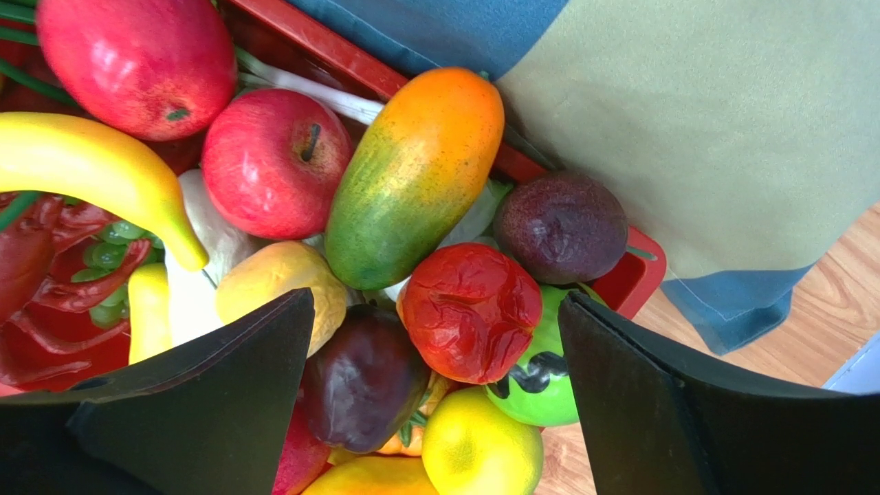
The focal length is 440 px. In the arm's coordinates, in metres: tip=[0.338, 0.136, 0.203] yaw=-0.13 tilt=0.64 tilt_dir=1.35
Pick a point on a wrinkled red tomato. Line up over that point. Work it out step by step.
Wrinkled red tomato: pixel (470, 309)
Spot straight below the gripper: (427, 263)
Error right in the image ~ 0.017 m
Error up in the image ~ -0.017 m
Image right, in the arm's axes = (cos(yaw), sin(yaw)) = (cos(-0.13), sin(-0.13)) = (0.992, -0.130)
Image up, in the arm's axes = (-sin(yaw), cos(yaw)) = (0.130, 0.992)
Move = error right * image right + error up * image up = 0.017 * (0.992, -0.130) + (-0.017) * (0.130, 0.992) = (0.015, -0.019) m
Goal = tip + move = (0.338, 0.136) + (0.015, -0.019) = (0.353, 0.117) m
Length of the move = sqrt(0.015**2 + (-0.019)**2) = 0.024 m
Lined up before the move (within 0.02 m)? 0.024 >= 0.02, so no
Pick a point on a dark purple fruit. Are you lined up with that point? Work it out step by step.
Dark purple fruit: pixel (362, 376)
Spot straight below the gripper: (427, 263)
Error right in the image ~ -0.034 m
Error up in the image ~ -0.073 m
Image right, in the arm's axes = (cos(yaw), sin(yaw)) = (cos(-0.13), sin(-0.13)) = (0.992, -0.130)
Image up, in the arm's axes = (-sin(yaw), cos(yaw)) = (0.130, 0.992)
Move = error right * image right + error up * image up = -0.034 * (0.992, -0.130) + (-0.073) * (0.130, 0.992) = (-0.043, -0.068) m
Goal = tip + move = (0.338, 0.136) + (-0.043, -0.068) = (0.295, 0.068) m
Length of the move = sqrt((-0.043)**2 + (-0.068)**2) = 0.080 m
Lined up (within 0.02 m)? 0.080 >= 0.02, so no
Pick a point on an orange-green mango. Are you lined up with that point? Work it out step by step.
Orange-green mango: pixel (419, 176)
Spot straight below the gripper: (427, 263)
Error right in the image ~ -0.003 m
Error up in the image ~ 0.037 m
Image right, in the arm's axes = (cos(yaw), sin(yaw)) = (cos(-0.13), sin(-0.13)) = (0.992, -0.130)
Image up, in the arm's axes = (-sin(yaw), cos(yaw)) = (0.130, 0.992)
Move = error right * image right + error up * image up = -0.003 * (0.992, -0.130) + 0.037 * (0.130, 0.992) = (0.002, 0.037) m
Goal = tip + move = (0.338, 0.136) + (0.002, 0.037) = (0.340, 0.173) m
Length of the move = sqrt(0.002**2 + 0.037**2) = 0.037 m
Lined up (within 0.02 m)? 0.037 >= 0.02, so no
